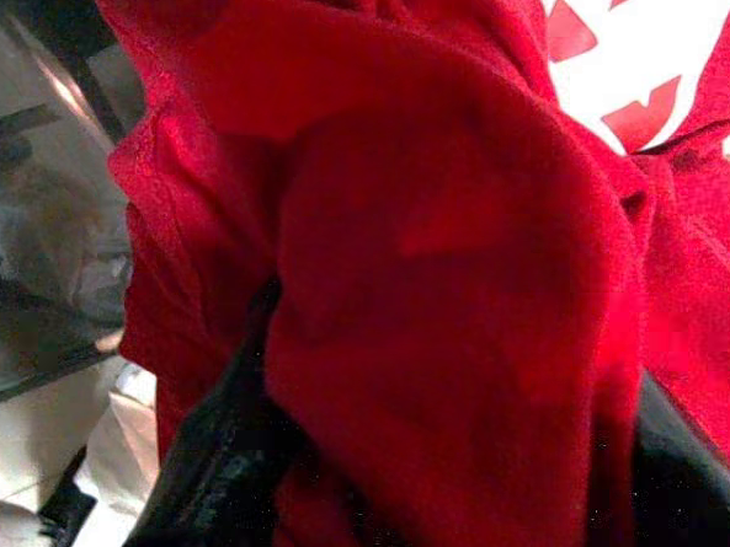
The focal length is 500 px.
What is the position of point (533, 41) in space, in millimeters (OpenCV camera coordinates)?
(27, -37, 79)

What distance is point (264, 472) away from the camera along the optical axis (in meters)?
0.065

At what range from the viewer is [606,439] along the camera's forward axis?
0.062 m

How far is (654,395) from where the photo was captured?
6.3 cm

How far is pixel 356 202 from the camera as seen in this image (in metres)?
0.067

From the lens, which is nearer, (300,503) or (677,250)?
(300,503)

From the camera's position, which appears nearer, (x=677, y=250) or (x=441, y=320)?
(x=441, y=320)

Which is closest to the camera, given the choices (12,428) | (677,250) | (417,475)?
(417,475)

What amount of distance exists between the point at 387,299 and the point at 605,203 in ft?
0.094

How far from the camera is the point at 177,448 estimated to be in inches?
2.49

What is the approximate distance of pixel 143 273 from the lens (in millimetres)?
111

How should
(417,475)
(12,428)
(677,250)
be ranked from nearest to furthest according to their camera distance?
(417,475), (677,250), (12,428)

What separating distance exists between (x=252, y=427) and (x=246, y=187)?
3.9 cm

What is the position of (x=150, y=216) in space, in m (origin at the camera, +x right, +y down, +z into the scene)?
(-0.042, -0.011, 0.098)

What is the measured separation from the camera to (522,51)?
7.7 cm

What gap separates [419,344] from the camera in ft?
0.203

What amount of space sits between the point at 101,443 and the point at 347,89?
2.162 feet

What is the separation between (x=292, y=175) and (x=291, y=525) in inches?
1.94

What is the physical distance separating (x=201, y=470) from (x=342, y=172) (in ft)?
0.136

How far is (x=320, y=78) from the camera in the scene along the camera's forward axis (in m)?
0.066

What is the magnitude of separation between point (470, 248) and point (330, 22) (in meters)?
0.034

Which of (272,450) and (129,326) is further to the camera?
(129,326)

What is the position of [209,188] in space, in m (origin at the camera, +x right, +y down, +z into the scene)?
(-0.029, -0.016, 0.093)
